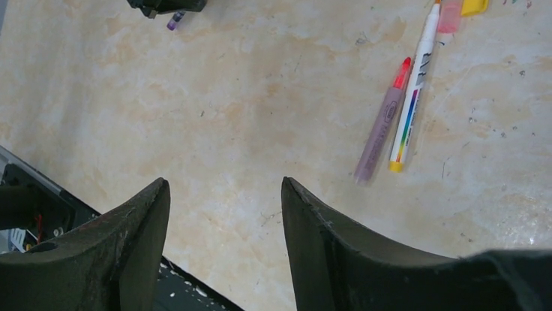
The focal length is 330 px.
When swapping the yellow pen cap @ (x=478, y=4) and the pinkish-red pen @ (x=367, y=163), which object travels toward the right of the frame: the pinkish-red pen @ (x=367, y=163) or the yellow pen cap @ (x=478, y=4)? Format: JSON Answer: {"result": "the pinkish-red pen"}
Suppose a coordinate system puts the pinkish-red pen @ (x=367, y=163) at a lower x than the yellow pen cap @ (x=478, y=4). Toward which image side, left or right, does x increase? Format: JSON Answer: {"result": "right"}
If the items were listed from top to bottom as they appear in the image, would the pinkish-red pen @ (x=367, y=163) come after the white plastic pen @ (x=427, y=42)? Format: JSON Answer: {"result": "yes"}
